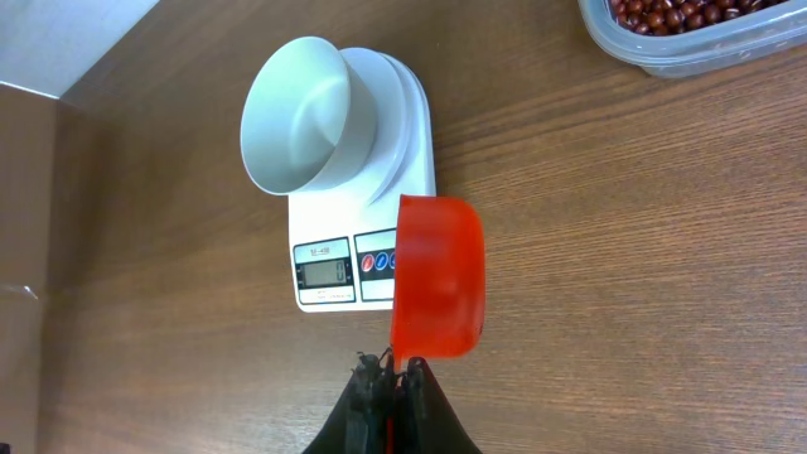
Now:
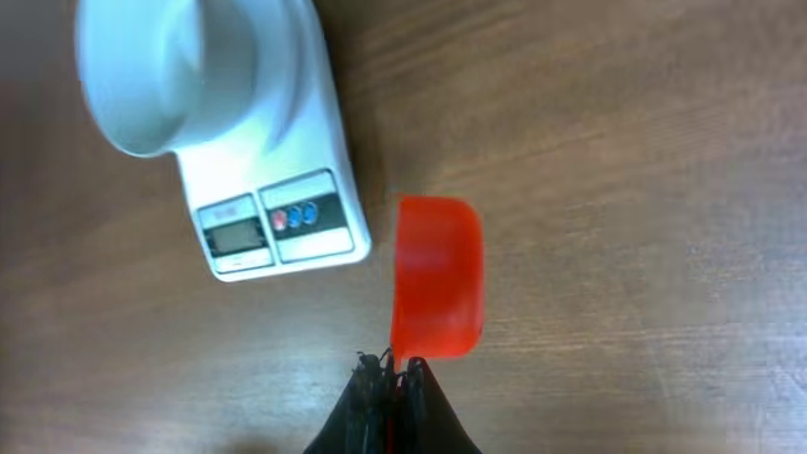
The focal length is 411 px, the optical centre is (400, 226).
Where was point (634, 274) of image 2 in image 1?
[689, 348]
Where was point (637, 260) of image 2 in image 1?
[691, 335]
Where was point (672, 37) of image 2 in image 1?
[727, 151]
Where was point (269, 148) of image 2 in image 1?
[372, 201]
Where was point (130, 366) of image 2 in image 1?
[194, 381]
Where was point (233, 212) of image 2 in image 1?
[328, 251]
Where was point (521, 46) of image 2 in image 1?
[597, 145]
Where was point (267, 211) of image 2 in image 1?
[359, 254]
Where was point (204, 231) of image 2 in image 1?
[297, 265]
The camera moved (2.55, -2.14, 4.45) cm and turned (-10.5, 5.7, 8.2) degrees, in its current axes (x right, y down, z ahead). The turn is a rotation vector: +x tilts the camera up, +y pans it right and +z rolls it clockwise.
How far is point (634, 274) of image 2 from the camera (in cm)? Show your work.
In image 1: (689, 348)
Lens distortion: small
Without the rotation = (689, 348) rotated by (10.5, -5.7, -8.2) degrees = (633, 229)
Disparity in y = 229 - 274 = -45 px
Pixels from centre = 229 - 226 = 3 px
Depth = (focal length * move down - pixels from centre * move ahead) / disparity = (411 * (-2.14) - 3 * 4.45) / (-45) = (-879.54 - 13.35) / (-45) = -892.89 / (-45) = 19.8 cm
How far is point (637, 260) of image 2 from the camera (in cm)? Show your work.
In image 1: (691, 335)
Lens distortion: small
Without the rotation = (691, 335) rotated by (10.5, -5.7, -8.2) degrees = (634, 217)
Disparity in y = 217 - 260 = -43 px
Pixels from centre = 217 - 226 = -9 px
Depth = (focal length * move down - pixels from centre * move ahead) / disparity = (411 * (-2.14) - (-9) * 4.45) / (-43) = (-879.54 - (-40.05)) / (-43) = -839.49 / (-43) = 19.5 cm
